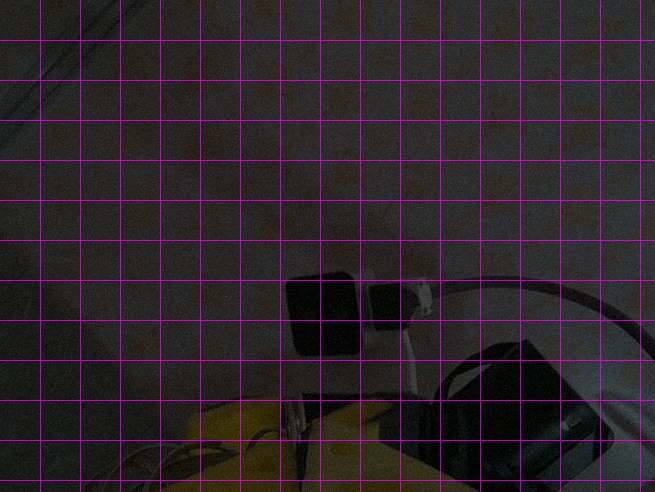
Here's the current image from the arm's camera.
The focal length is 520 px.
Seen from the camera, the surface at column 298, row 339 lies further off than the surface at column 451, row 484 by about 19 cm.
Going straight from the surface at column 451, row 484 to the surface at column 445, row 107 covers 61 cm.
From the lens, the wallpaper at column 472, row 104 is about 63 cm away.
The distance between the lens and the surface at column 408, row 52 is 62 cm.
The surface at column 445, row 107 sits 63 cm from the camera.
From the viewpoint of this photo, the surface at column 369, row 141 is 64 cm away.
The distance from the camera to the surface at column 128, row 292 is 70 cm.
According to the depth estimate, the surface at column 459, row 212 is 65 cm from the camera.
